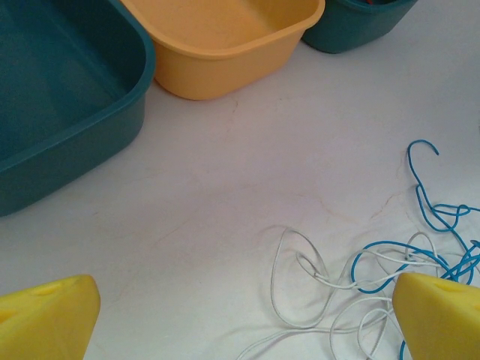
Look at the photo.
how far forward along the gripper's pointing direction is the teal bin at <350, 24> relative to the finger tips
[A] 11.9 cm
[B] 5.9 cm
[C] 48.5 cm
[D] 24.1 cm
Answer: D
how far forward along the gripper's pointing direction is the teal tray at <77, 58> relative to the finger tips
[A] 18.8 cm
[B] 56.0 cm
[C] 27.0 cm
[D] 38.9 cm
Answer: A
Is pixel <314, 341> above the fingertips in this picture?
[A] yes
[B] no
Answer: B
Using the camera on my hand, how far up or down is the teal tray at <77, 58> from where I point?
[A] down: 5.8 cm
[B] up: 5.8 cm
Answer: B
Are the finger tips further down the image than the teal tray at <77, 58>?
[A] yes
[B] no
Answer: A
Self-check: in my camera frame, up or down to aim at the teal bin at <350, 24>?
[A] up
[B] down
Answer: A
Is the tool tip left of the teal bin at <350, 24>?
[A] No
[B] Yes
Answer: B
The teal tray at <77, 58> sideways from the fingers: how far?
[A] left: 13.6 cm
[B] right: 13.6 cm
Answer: A
